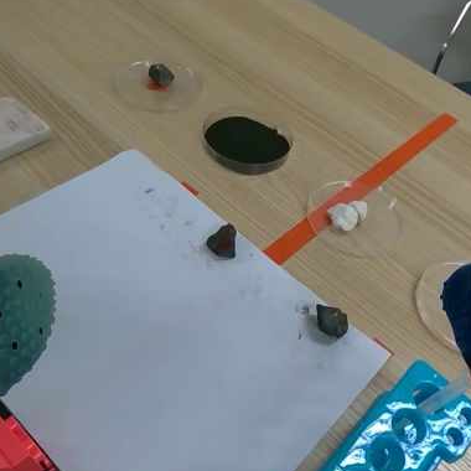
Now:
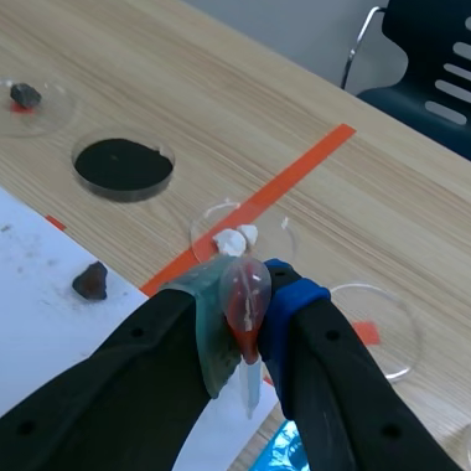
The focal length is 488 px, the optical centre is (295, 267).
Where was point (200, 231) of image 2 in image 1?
[314, 204]
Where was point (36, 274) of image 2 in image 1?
[175, 232]
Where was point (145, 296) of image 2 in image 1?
[268, 258]
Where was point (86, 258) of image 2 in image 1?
[217, 221]
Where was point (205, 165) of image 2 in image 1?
[317, 145]
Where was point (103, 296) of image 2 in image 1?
[232, 255]
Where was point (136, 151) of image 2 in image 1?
[257, 129]
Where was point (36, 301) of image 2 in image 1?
[176, 255]
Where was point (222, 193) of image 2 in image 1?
[334, 172]
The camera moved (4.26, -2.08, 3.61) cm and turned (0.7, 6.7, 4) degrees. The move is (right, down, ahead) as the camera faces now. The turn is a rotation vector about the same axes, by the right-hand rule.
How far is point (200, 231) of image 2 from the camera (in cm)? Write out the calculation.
In image 1: (314, 204)
Lens distortion: small
Corrected for the turn = (314, 204) rotated by (-0.7, -6.7, -4) degrees = (253, 211)
Parallax in x = 253 - 200 = 53 px
Pixels from centre = 253 - 295 = -42 px
Depth = (focal length * move right - pixels from centre * move ahead) / parallax = (488 * 4.26 - (-42) * 3.61) / 53 = (2078.88 - (-151.62)) / 53 = 2230.5 / 53 = 42.1 cm
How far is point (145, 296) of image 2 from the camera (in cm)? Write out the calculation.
In image 1: (268, 258)
Lens distortion: small
Corrected for the turn = (268, 258) rotated by (-0.7, -6.7, -4) degrees = (210, 268)
Parallax in x = 210 - 145 = 65 px
Pixels from centre = 210 - 295 = -85 px
Depth = (focal length * move right - pixels from centre * move ahead) / parallax = (488 * 4.26 - (-85) * 3.61) / 65 = (2078.88 - (-306.85)) / 65 = 2385.73 / 65 = 36.7 cm
